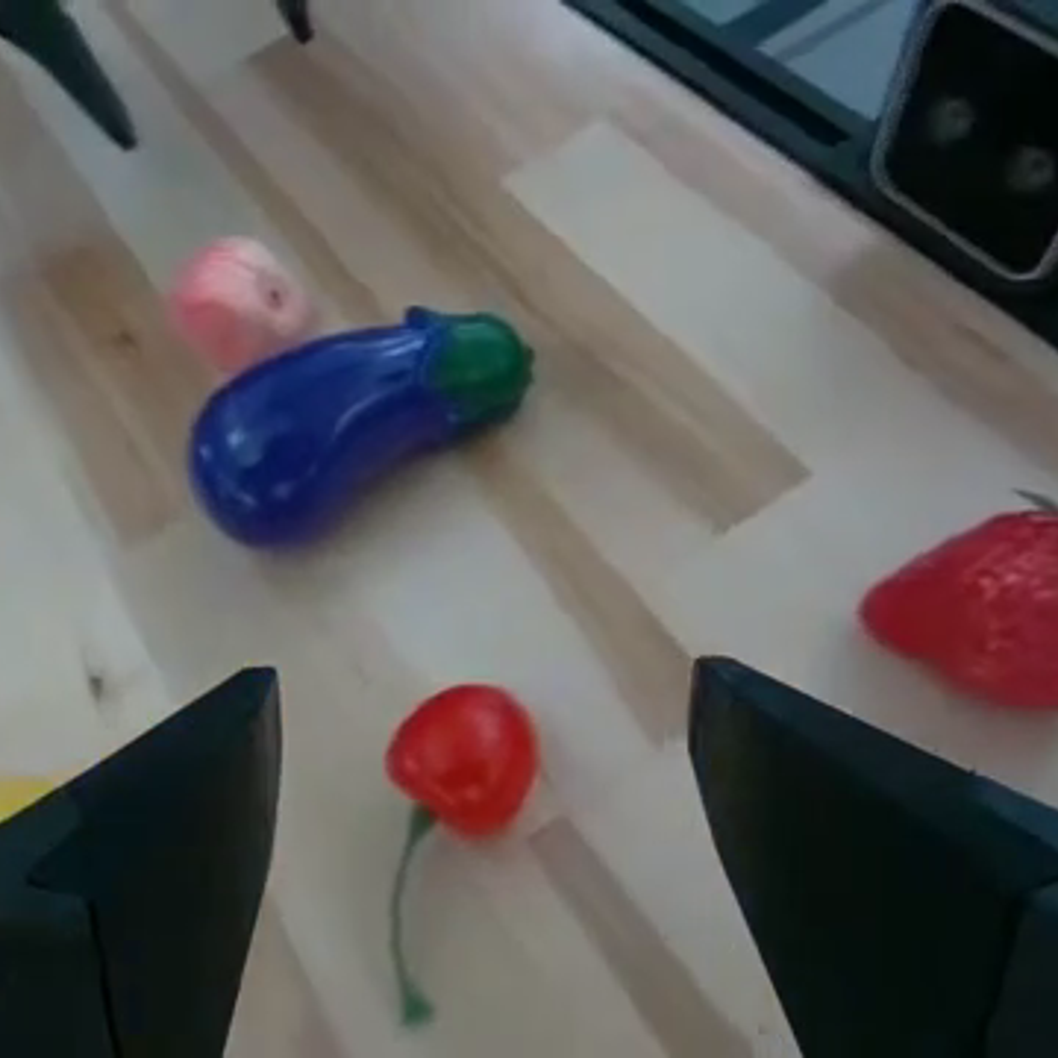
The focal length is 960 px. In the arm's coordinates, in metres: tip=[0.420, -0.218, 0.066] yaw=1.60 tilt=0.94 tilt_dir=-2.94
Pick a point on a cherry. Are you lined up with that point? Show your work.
Cherry: pixel (465, 753)
Going straight down, the gripper lands at: (540, 860)
Error right in the image ≈ -0.010 m
Error up in the image ≈ 0.013 m
Image right, in the arm's axes = (cos(yaw), sin(yaw)) = (cos(1.60), sin(1.60)) = (-0.029, 1.000)
Image up, in the arm's axes = (-sin(yaw), cos(yaw)) = (-1.000, -0.029)
Move = error right × image right + error up × image up = -0.010 × (-0.029, 1.000) + 0.013 × (-1.000, -0.029) = (-0.013, -0.010) m
Target = tip + move = (0.420, -0.218) + (-0.013, -0.010) = (0.407, -0.228) m
Distance to move = √((-0.013)² + (-0.010)²) = 0.016 m
Lined up (within 0.02 m)? 0.016 < 0.02, so yes
